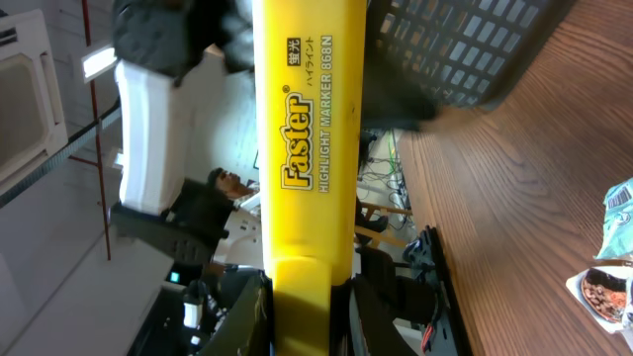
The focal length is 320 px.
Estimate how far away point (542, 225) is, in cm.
37.1
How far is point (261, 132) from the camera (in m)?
0.078
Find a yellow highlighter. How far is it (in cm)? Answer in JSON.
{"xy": [309, 31], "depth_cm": 6.9}
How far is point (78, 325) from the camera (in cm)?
356.6
